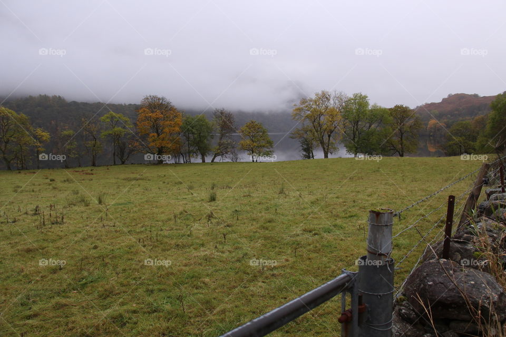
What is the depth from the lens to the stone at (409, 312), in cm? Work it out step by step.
Edge pixels: (399, 303), (414, 323)
Real size across the view: about 32.7 cm
Size in pixels = sqrt((414 - 399)^2 + (323 - 303)^2) = 25 px
Focal length: about 270 px
Distance = focal length * real size / size in pixels = 270 * 32.7 / 25 = 353.2 cm
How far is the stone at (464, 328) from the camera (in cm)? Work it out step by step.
Edge pixels: (449, 326), (480, 329)
Real size across the view: about 35.9 cm
Size in pixels = sqrt((480 - 449)^2 + (329 - 326)^2) = 31 px
Distance = focal length * real size / size in pixels = 270 * 35.9 / 31 = 312.7 cm
